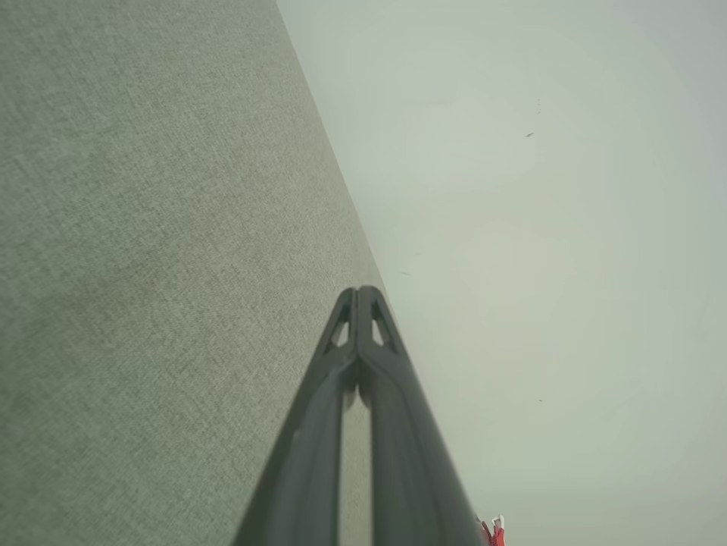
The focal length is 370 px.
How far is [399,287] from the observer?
2.243 feet

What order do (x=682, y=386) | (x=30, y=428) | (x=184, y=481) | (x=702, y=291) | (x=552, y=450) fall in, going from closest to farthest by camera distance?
(x=30, y=428) < (x=184, y=481) < (x=702, y=291) < (x=682, y=386) < (x=552, y=450)

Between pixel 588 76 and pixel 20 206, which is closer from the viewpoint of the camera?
pixel 20 206

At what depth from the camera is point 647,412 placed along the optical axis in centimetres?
64.6

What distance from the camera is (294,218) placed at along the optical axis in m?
0.32

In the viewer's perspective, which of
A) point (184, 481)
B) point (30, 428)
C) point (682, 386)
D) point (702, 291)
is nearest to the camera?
point (30, 428)

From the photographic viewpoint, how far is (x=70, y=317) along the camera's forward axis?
0.420 feet

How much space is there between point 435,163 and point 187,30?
1.351 feet

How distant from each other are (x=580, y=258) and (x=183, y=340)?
2.036ft

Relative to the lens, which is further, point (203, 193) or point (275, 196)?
point (275, 196)

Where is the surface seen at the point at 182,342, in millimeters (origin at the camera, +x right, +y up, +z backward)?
(-86, -33, -168)

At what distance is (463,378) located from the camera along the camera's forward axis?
0.70 meters

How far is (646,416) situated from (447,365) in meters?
0.37

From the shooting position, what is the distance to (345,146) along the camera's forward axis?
1.912 ft

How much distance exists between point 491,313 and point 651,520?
23.16 inches

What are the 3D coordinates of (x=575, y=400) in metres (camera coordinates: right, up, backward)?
(0.392, -0.235, -0.663)

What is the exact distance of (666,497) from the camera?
0.70 metres

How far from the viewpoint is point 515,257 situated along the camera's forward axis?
2.043 feet

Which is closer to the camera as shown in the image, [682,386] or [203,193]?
[203,193]

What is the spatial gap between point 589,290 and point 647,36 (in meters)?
0.37

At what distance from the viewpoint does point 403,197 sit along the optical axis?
1.999ft

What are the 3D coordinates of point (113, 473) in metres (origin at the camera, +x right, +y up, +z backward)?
(-0.096, -0.077, -0.130)

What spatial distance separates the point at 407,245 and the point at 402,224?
1.55 inches
